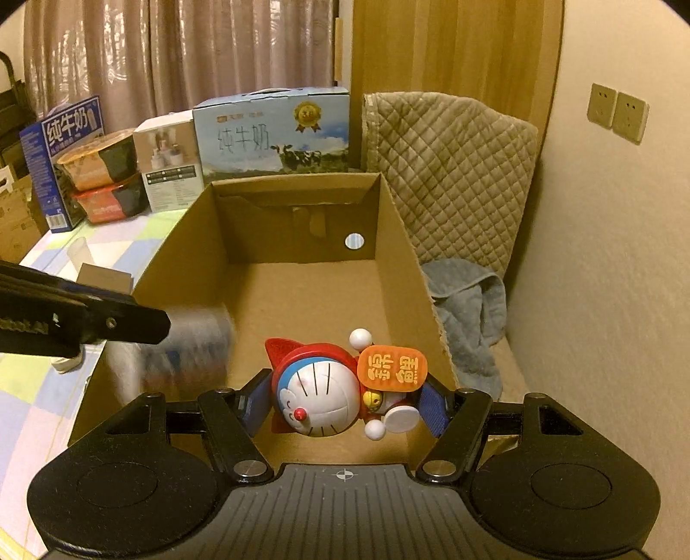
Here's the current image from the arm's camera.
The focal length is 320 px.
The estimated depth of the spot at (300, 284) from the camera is 41 centimeters.
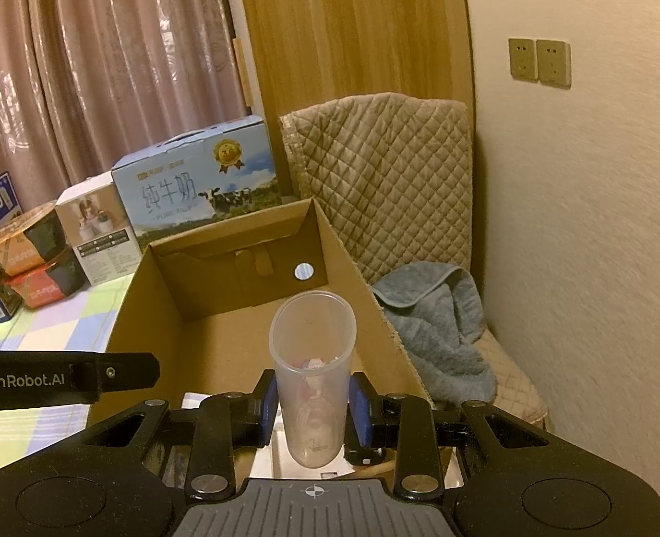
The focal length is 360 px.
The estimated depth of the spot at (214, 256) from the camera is 43 centimeters.
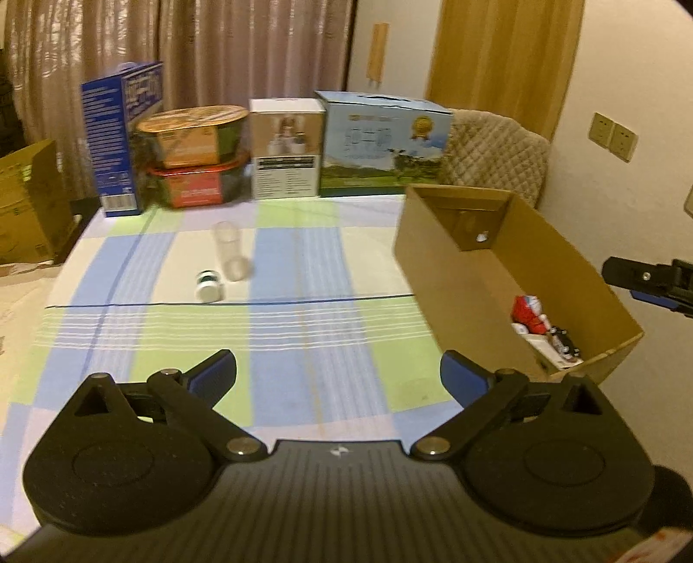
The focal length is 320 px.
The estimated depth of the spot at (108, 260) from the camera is 44 centimeters.
